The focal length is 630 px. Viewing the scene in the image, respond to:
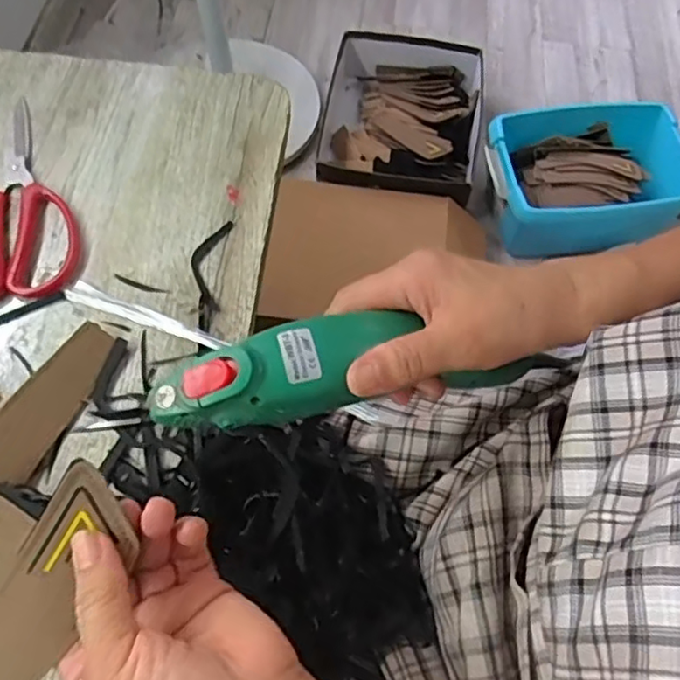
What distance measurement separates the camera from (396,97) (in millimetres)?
1182

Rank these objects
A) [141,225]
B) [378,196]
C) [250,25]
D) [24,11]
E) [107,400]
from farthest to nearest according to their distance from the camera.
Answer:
[250,25] > [24,11] > [378,196] > [141,225] > [107,400]

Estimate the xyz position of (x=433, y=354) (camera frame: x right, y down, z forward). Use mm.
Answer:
(43, 6, 289)

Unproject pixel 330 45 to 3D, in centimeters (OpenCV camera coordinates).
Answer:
(-2.1, -65.6, 133.1)

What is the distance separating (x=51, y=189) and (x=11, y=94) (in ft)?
0.39

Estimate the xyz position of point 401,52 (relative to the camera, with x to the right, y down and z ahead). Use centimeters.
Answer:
(12.5, -58.3, 120.1)

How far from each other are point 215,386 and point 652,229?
1003 mm

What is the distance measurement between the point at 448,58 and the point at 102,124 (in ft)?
2.83

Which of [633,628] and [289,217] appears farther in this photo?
[289,217]

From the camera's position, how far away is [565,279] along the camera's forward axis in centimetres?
31.5

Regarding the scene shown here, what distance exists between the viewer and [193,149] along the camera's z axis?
1.724ft

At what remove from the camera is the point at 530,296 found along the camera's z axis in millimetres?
304

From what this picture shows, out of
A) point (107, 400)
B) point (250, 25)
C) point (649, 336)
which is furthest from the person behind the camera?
point (250, 25)

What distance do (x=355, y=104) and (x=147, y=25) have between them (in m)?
0.53

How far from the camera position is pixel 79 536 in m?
0.29

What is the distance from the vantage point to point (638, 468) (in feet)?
0.82

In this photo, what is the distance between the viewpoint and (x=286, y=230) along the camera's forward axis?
3.702ft

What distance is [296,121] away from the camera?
121.0cm

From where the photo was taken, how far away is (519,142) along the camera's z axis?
1.05 meters

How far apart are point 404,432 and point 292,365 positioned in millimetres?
176

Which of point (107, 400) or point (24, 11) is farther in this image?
point (24, 11)

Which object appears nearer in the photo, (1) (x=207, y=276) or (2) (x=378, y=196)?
(1) (x=207, y=276)

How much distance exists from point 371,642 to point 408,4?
1.34 m
